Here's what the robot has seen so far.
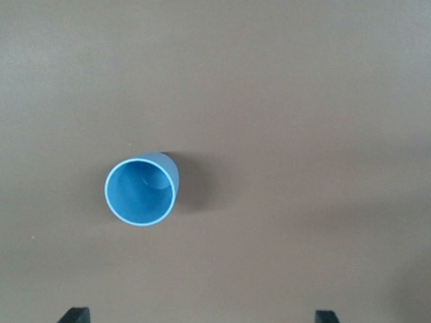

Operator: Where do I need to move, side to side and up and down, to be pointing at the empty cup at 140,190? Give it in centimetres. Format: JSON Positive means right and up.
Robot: {"right_cm": -10.7, "up_cm": 0.6}
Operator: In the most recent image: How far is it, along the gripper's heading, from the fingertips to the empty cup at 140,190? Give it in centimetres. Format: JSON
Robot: {"result_cm": 35.1}
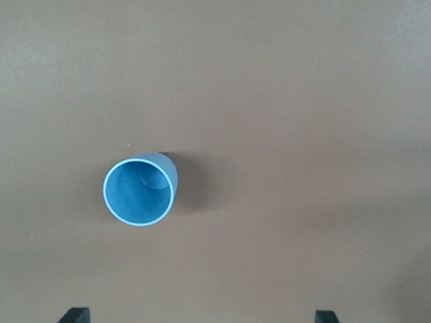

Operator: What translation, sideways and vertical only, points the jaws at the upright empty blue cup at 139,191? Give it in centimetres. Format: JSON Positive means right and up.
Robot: {"right_cm": -10.8, "up_cm": 0.5}
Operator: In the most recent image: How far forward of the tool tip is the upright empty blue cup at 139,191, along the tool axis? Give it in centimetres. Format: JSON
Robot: {"result_cm": 35.0}
